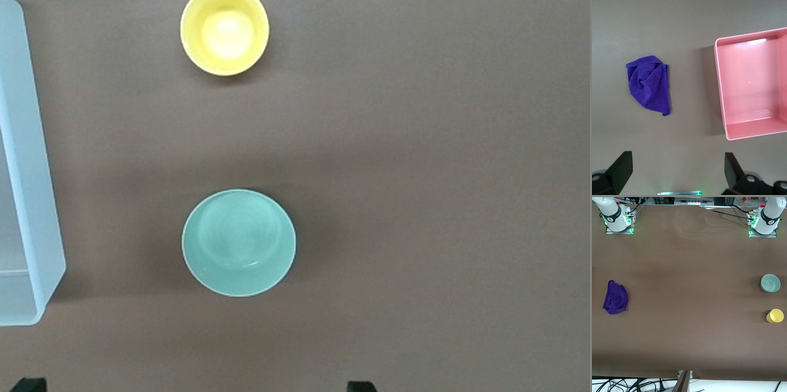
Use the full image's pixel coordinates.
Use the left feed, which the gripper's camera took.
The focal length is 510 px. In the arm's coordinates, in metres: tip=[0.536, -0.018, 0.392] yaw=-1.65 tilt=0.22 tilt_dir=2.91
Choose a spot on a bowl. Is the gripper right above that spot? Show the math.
Bowl: at (240, 242)
Where the gripper would land: (233, 145)
Error right in the image ≈ 0.005 m
Error up in the image ≈ -0.112 m
Image right, in the arm's axes = (cos(yaw), sin(yaw)) = (cos(-1.65), sin(-1.65)) = (-0.079, -0.997)
Image up, in the arm's axes = (-sin(yaw), cos(yaw)) = (0.997, -0.079)
Move = error right · image right + error up · image up = 0.005 · (-0.079, -0.997) + (-0.112) · (0.997, -0.079) = (-0.112, 0.004) m
Target = tip + move = (0.536, -0.018) + (-0.112, 0.004) = (0.424, -0.014) m
Distance to move = √((-0.112)² + 0.004²) = 0.112 m
Lined up (within 0.02 m)? 0.112 ≥ 0.02, so no
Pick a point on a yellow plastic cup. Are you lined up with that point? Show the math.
Yellow plastic cup: at (224, 29)
Where the gripper would land: (233, 145)
Error right in the image ≈ -0.007 m
Error up in the image ≈ 0.119 m
Image right, in the arm's axes = (cos(yaw), sin(yaw)) = (cos(-1.65), sin(-1.65)) = (-0.079, -0.997)
Image up, in the arm's axes = (-sin(yaw), cos(yaw)) = (0.997, -0.079)
Move = error right · image right + error up · image up = -0.007 · (-0.079, -0.997) + 0.119 · (0.997, -0.079) = (0.119, -0.002) m
Target = tip + move = (0.536, -0.018) + (0.119, -0.002) = (0.655, -0.020) m
Distance to move = √(0.119² + (-0.002)²) = 0.119 m
Lined up (within 0.02 m)? 0.119 ≥ 0.02, so no
